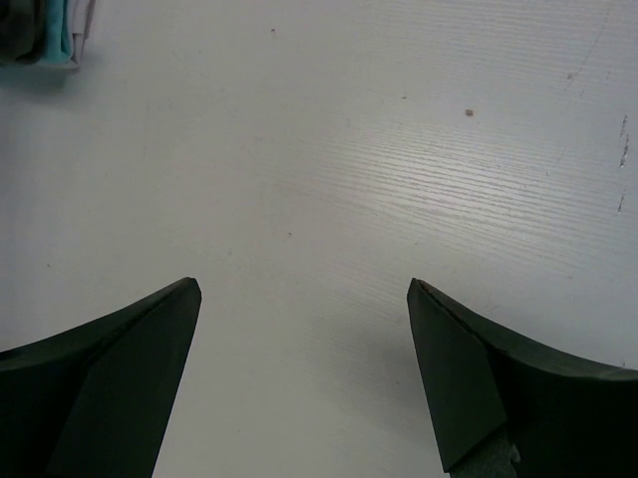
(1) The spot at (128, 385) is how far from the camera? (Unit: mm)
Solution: The camera is 96 mm from the spot at (128, 385).
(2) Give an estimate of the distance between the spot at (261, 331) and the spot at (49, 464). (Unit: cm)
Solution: 31.5 cm
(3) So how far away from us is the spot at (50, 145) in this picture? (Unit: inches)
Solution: It's about 20.0 in away.
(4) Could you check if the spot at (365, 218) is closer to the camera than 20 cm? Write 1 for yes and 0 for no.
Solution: 0
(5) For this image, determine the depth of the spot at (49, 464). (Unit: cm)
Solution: Looks like 7.2 cm.
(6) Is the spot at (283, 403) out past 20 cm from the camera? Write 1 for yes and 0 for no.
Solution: 1
